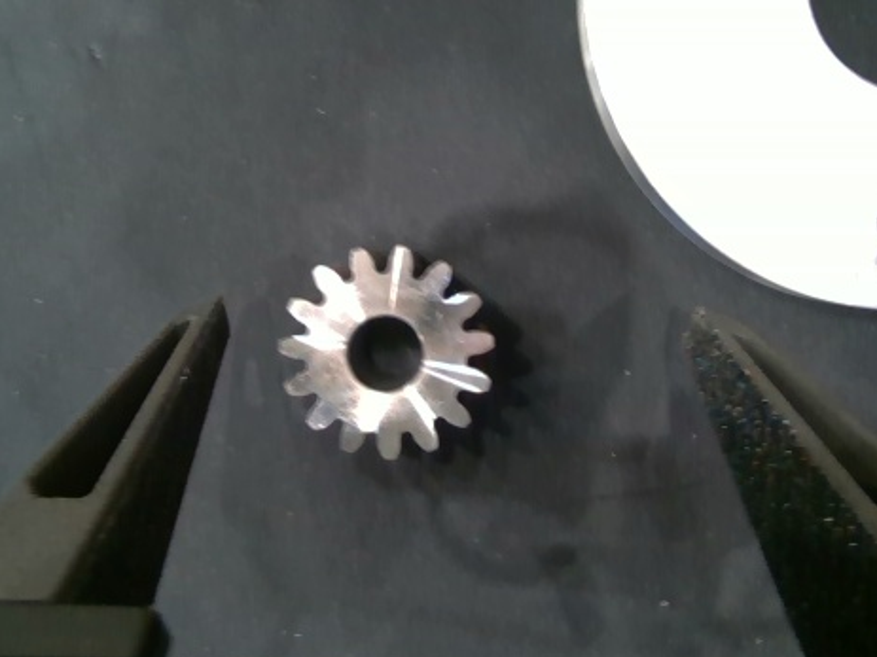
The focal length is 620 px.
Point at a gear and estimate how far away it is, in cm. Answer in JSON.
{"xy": [387, 349], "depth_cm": 13.2}
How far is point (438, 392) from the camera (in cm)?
12.0
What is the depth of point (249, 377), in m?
0.148
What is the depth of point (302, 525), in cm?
15.2
